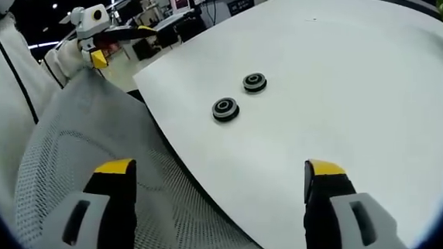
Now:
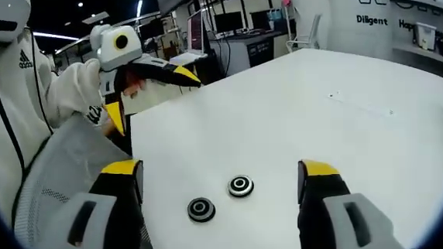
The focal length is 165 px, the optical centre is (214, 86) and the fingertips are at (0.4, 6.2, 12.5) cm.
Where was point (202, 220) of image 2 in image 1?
[227, 118]
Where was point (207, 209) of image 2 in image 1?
[231, 105]
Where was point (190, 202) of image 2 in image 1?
[214, 103]
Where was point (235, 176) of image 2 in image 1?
[249, 75]
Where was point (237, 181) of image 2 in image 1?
[251, 77]
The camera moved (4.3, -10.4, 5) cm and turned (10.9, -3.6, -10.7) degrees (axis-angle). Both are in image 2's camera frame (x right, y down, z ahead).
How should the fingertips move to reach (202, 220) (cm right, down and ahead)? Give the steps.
In image 1: (227, 118)
Lens distortion: too large to triangulate
Depth ≈ 18.6 cm
Right of the camera ≈ -1.7 cm
Down from the camera ≈ 20.3 cm
From the fingertips = (right, down, depth) − fingertips = (-1.7, 20.3, 18.6) − (0.4, 6.2, 12.5) = (-2.1, 14.1, 6.1) cm
Would closing now pinch that exact spot? no
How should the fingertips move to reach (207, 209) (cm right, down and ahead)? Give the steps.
In image 1: (231, 105)
Lens distortion: too large to triangulate
Depth ≈ 19.9 cm
Right of the camera ≈ -0.9 cm
Down from the camera ≈ 18.8 cm
From the fingertips = (right, down, depth) − fingertips = (-0.9, 18.8, 19.9) − (0.4, 6.2, 12.5) = (-1.3, 12.6, 7.4) cm
Would closing now pinch that exact spot? no
